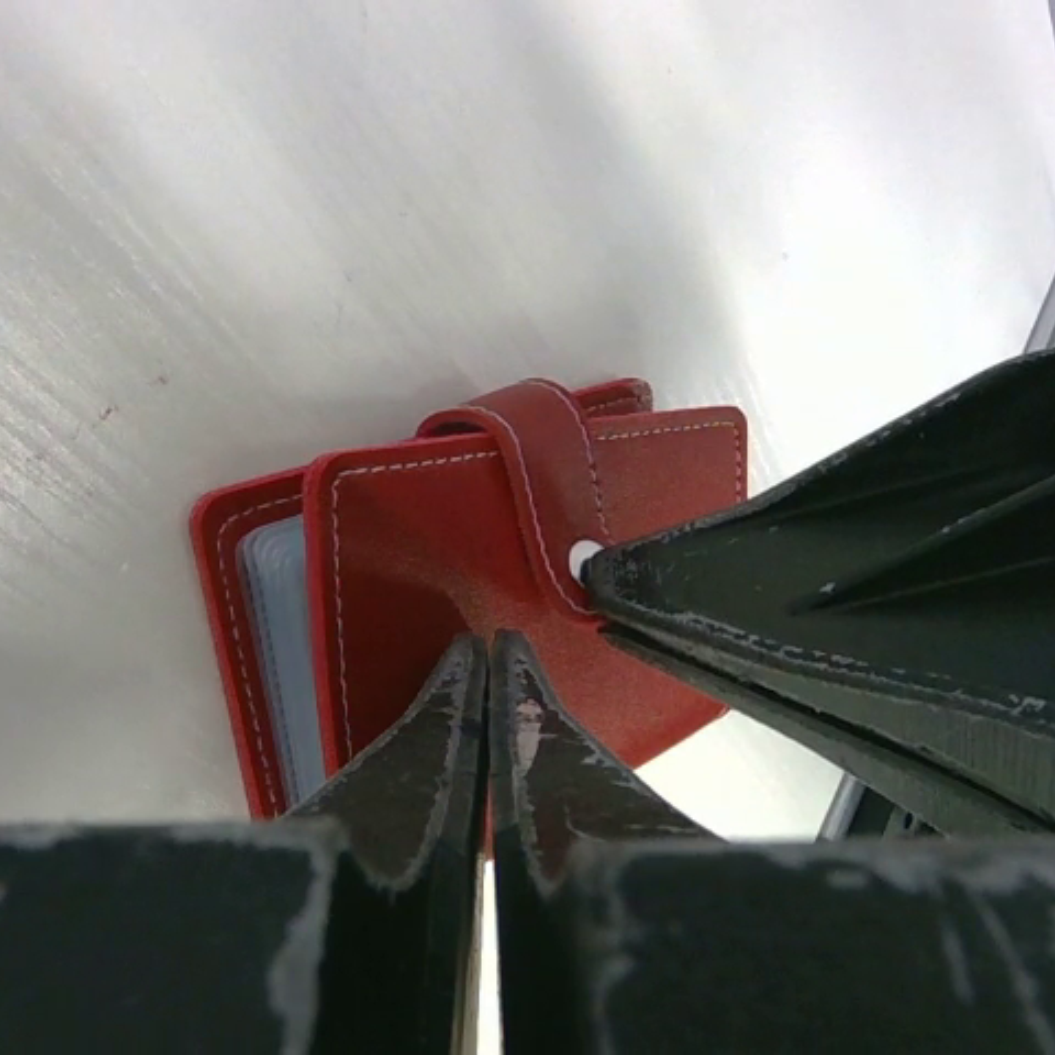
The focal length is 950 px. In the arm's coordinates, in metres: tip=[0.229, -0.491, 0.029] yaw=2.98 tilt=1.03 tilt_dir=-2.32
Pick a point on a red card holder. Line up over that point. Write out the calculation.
Red card holder: pixel (447, 515)
Where the gripper would land: (486, 648)
Offset right in the picture ~ -0.009 m
Offset up in the picture ~ 0.022 m
Picture right, in the arm's axes = (cos(yaw), sin(yaw)) = (cos(2.98), sin(2.98)) = (-0.987, 0.161)
Picture up, in the arm's axes = (-sin(yaw), cos(yaw)) = (-0.161, -0.987)
Move = offset right * picture right + offset up * picture up = -0.009 * (-0.987, 0.161) + 0.022 * (-0.161, -0.987) = (0.005, -0.023) m
Target = tip + move = (0.229, -0.491) + (0.005, -0.023) = (0.234, -0.514) m
Distance to move = sqrt(0.005**2 + (-0.023)**2) = 0.024 m
Lined up before the move (within 0.02 m)? 0.024 >= 0.02, so no
